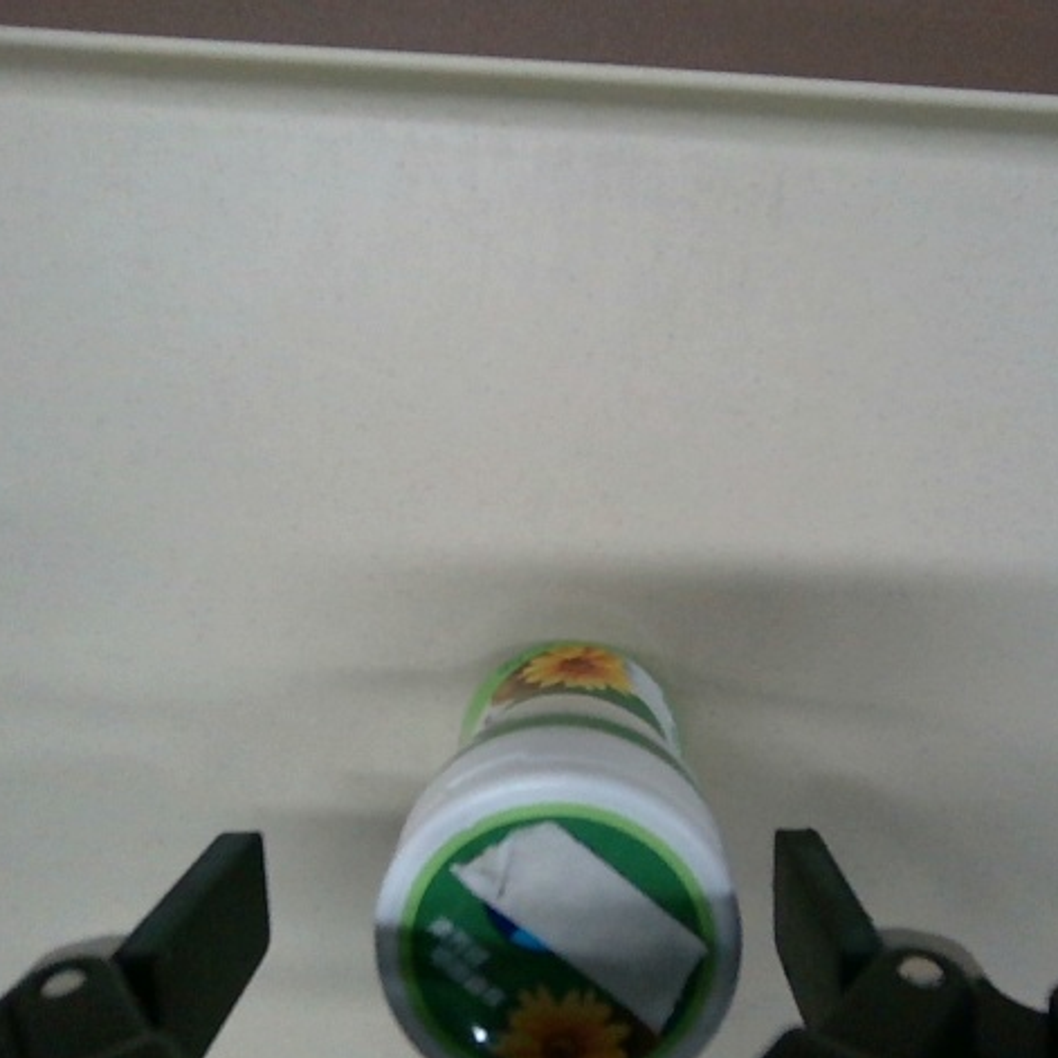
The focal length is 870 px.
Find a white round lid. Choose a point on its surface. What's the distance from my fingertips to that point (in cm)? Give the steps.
Where the fingertips would meet: at (524, 837), depth ≈ 15.5 cm
White round lid: at (555, 901), depth ≈ 12.4 cm
Ahead = object depth − fingertip depth = 12.4 − 15.5 = -3.1 cm
Right of the fingertips ≈ 0.6 cm
Down from the fingertips ≈ -0.1 cm
Distance = √(ahead² + right² + down²) = √((-3.1)² + 0.6² + (-0.1)²) = 3.2 cm
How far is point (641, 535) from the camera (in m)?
0.201
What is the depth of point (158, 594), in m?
0.204
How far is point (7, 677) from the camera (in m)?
0.207
